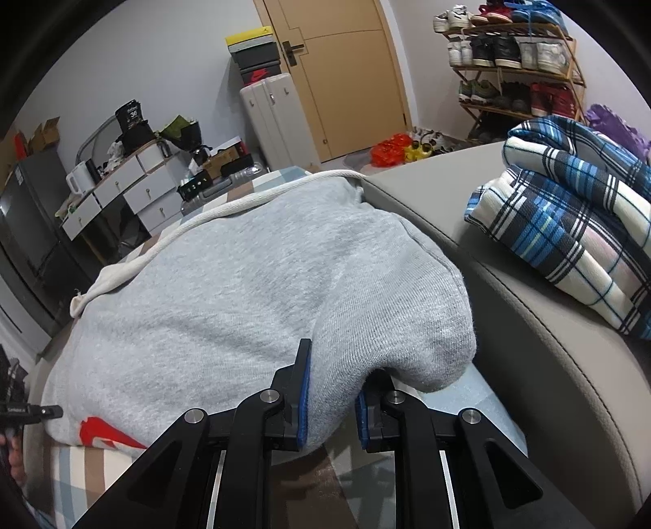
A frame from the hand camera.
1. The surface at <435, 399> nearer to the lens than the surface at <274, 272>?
yes
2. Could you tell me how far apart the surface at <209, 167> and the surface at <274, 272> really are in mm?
around 1213 millimetres
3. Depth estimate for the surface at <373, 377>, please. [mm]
around 85 millimetres
